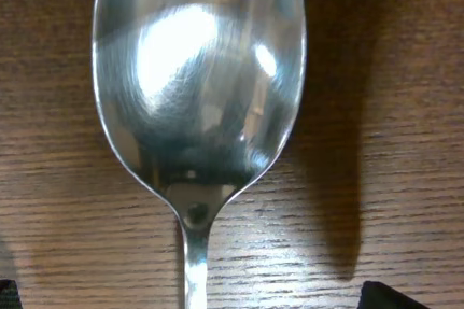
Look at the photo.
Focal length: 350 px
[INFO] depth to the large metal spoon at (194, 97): 2.8 inches
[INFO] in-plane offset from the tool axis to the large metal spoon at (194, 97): right by 0.1 inches; up by 2.2 inches
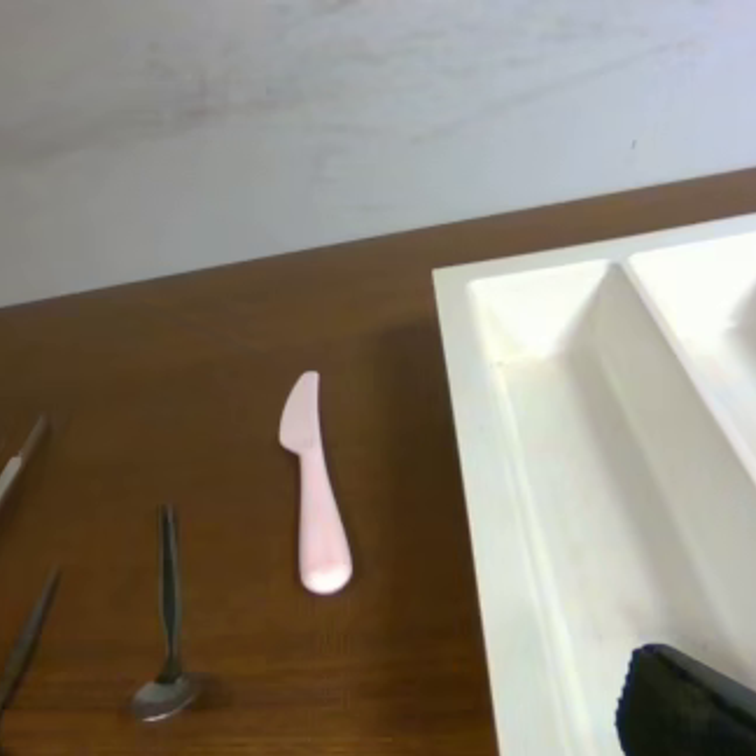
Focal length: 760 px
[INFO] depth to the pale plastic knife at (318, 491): 14.0 inches
